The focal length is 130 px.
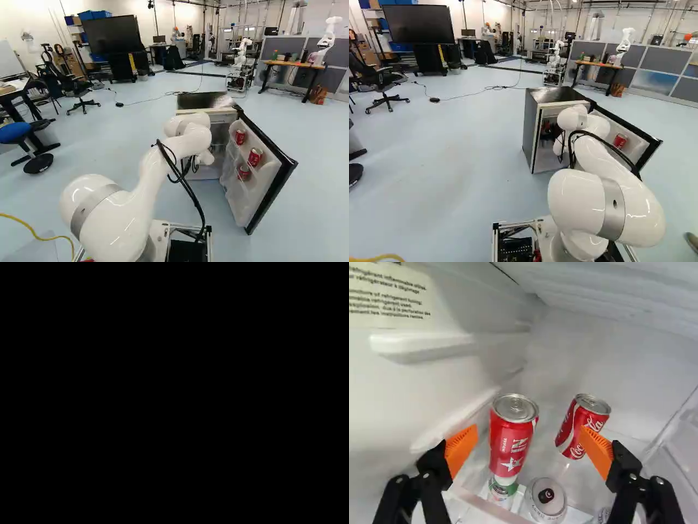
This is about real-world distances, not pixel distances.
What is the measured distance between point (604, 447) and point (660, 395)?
262 mm

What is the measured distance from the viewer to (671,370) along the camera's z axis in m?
0.255

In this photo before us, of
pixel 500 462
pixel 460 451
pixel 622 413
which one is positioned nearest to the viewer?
pixel 460 451

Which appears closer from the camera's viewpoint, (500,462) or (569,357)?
(500,462)

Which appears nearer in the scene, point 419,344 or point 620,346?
point 419,344

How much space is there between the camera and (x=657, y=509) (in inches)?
3.23

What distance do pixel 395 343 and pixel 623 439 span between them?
1.473ft

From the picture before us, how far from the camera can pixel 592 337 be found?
0.273 metres

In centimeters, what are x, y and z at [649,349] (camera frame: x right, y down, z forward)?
(23.8, -9.9, 25.2)

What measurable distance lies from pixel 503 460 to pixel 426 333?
145mm

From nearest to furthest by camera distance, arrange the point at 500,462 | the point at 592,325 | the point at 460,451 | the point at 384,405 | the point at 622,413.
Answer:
the point at 384,405 < the point at 460,451 < the point at 500,462 < the point at 592,325 < the point at 622,413

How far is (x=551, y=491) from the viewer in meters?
0.192

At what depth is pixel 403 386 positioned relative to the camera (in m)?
0.087

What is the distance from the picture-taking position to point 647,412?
11.82 inches

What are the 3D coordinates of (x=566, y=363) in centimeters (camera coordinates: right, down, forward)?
(8.9, -8.6, 30.8)

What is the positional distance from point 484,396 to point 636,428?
368mm

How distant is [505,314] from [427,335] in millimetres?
117

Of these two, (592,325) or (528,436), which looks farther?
(592,325)

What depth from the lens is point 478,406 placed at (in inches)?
6.97

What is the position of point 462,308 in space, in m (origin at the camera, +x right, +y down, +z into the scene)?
(-0.058, -0.079, 0.110)

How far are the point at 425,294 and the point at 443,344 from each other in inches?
1.26

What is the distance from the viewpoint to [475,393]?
0.563ft

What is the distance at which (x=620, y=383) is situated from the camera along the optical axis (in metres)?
0.292
